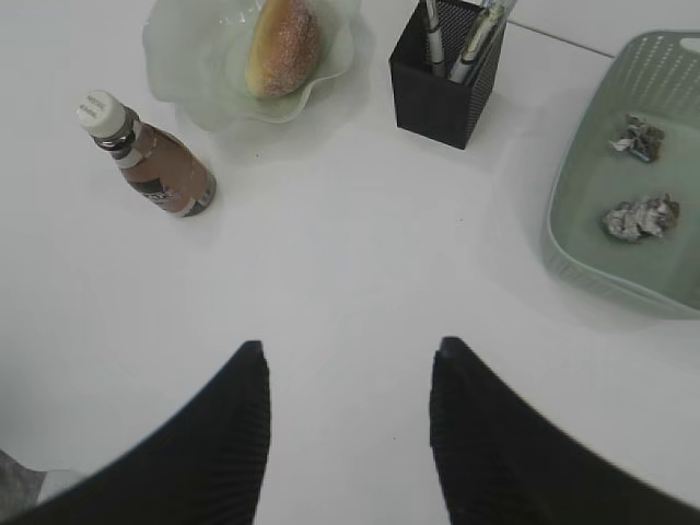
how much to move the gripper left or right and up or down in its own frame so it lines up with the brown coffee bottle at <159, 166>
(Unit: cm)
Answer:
The in-plane displacement from the gripper axis to the brown coffee bottle at <159, 166> amounts to 15.1 centimetres to the left and 5.7 centimetres down.
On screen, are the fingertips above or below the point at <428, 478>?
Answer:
In the frame, the fingertips are above the point at <428, 478>.
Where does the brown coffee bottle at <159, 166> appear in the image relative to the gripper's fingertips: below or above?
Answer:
In the image, the brown coffee bottle at <159, 166> is above the gripper's fingertips.
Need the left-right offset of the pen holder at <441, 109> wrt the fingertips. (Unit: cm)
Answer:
The side offset from the fingertips to the pen holder at <441, 109> works out to 8.8 centimetres to the right.
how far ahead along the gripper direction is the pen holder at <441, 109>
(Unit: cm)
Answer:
The forward offset of the pen holder at <441, 109> from the gripper's fingertips along the gripper's axis is 36.4 centimetres.
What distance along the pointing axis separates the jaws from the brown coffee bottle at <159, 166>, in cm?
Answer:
For the fingertips to be even with the brown coffee bottle at <159, 166>, the arm must advance 34.1 centimetres.
